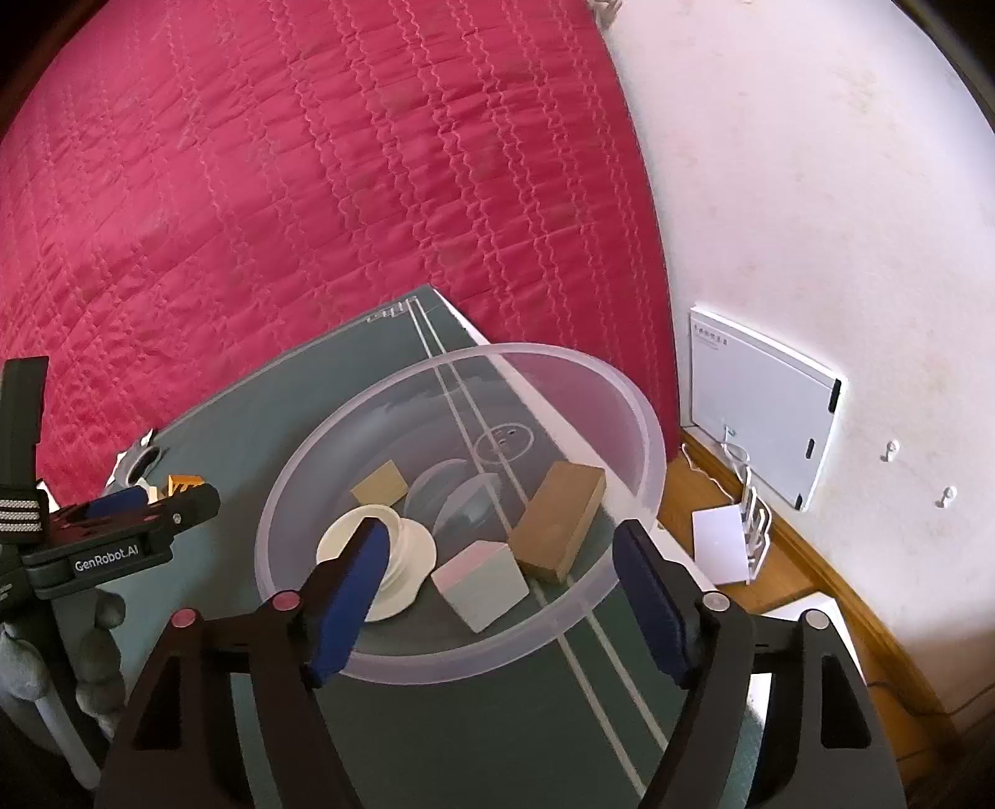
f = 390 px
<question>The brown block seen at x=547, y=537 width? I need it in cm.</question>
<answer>3.0 cm</answer>
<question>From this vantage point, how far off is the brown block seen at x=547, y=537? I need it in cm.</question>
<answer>16.1 cm</answer>
